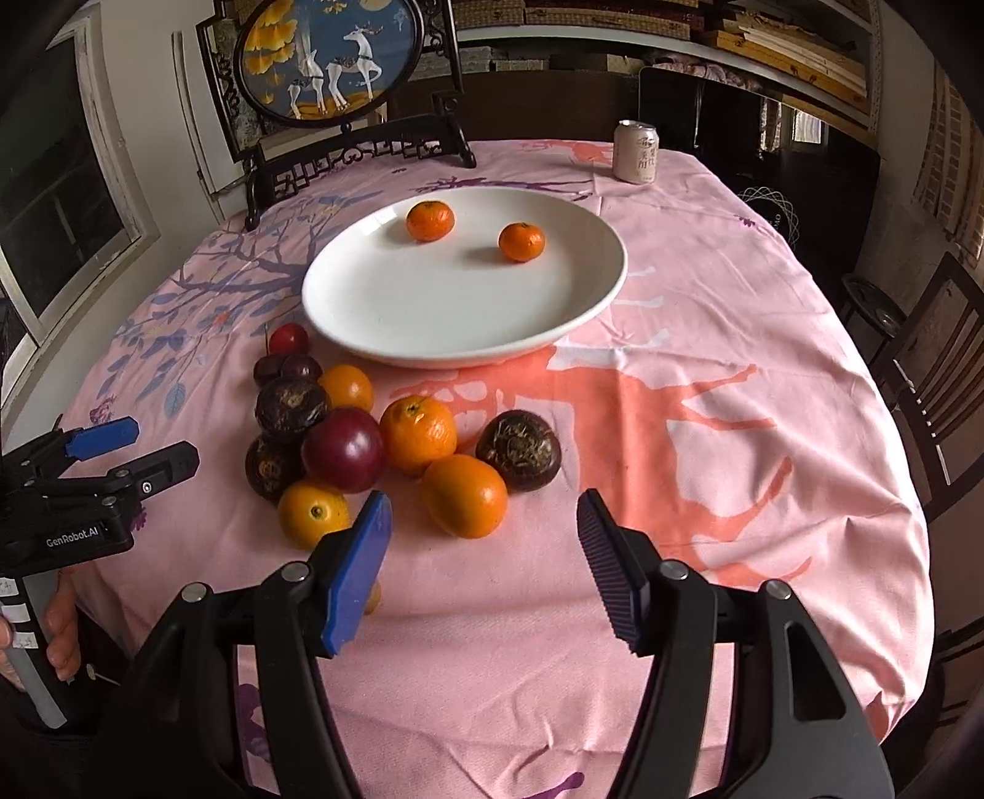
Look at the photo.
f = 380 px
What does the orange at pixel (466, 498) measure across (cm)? About 3.9 cm, judging by the image.
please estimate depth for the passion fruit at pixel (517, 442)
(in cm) That's 17.6 cm.
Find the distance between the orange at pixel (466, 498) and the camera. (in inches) It's 6.0 in away.
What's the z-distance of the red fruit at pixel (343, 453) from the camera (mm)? I'd say 149 mm.
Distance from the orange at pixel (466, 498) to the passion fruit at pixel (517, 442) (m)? Best guess: 0.038 m.
